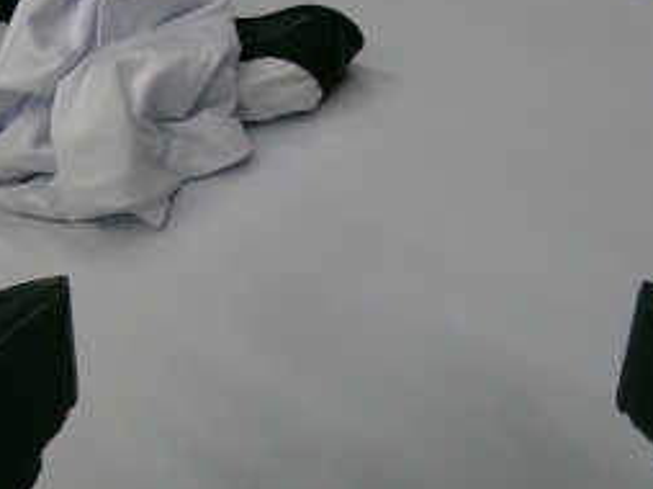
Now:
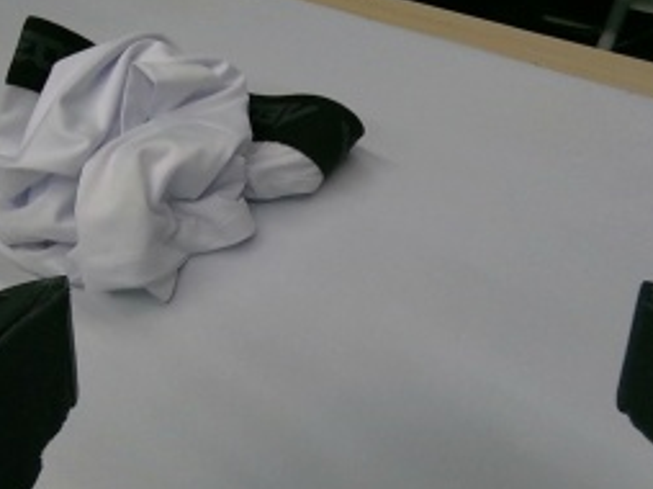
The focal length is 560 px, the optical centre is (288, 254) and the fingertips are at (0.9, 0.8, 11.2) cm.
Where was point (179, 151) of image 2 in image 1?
[160, 60]
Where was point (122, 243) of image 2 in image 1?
[103, 161]
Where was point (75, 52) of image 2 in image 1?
out of view
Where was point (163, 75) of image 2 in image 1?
out of view
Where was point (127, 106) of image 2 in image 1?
[102, 24]
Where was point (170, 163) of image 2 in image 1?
[151, 73]
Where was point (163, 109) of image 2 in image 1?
[142, 27]
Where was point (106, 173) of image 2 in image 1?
[82, 87]
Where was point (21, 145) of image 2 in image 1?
out of view
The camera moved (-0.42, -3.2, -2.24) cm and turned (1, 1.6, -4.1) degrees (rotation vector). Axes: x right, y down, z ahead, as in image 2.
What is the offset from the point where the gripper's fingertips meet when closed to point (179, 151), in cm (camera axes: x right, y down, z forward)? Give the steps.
Match in image 1: (160, 60)
Lens distortion: small
Corrected for the turn = (160, 60) rotated by (-1, -1.6, 4.1) degrees = (158, 60)
Parallax in y = 60 - 151 = -91 px
Pixels from centre = 60 - 254 = -194 px
Depth = (focal length * move down - pixels from centre * move ahead) / parallax = (560 * (-3.2) - (-194) * (-2.24)) / (-91) = (-1792 - 434.56) / (-91) = -2226.56 / (-91) = 24.5 cm
Right of the camera = (x - centre x) * depth / focal length = (179 - 288) * 24.5 / 560 = -4.8 cm
Down from the camera = (y - centre y) * depth / focal length = (151 - 254) * 24.5 / 560 = -4.5 cm
Offset = (right, down, depth) - fingertips = (-4.8, -4.5, 24.5) - (0.9, 0.8, 11.2) = (-5.7, -5.3, 13.3) cm
If I closed now, would that point be between the fingertips? no
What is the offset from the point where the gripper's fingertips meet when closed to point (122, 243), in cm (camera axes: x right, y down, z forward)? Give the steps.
Match in image 1: (103, 161)
Lens distortion: small
Corrected for the turn = (103, 161) rotated by (-1, -1.6, 4.1) degrees = (93, 157)
Parallax in y = 157 - 243 = -86 px
Pixels from centre = 157 - 254 = -97 px
Depth = (focal length * move down - pixels from centre * move ahead) / parallax = (560 * (-3.2) - (-97) * (-2.24)) / (-86) = (-1792 - 217.28) / (-86) = -2009.28 / (-86) = 23.4 cm
Right of the camera = (x - centre x) * depth / focal length = (122 - 288) * 23.4 / 560 = -6.9 cm
Down from the camera = (y - centre y) * depth / focal length = (243 - 254) * 23.4 / 560 = -0.5 cm
Offset = (right, down, depth) - fingertips = (-6.9, -0.5, 23.4) - (0.9, 0.8, 11.2) = (-7.8, -1.3, 12.2) cm
If I closed now, would that point be between the fingertips? no
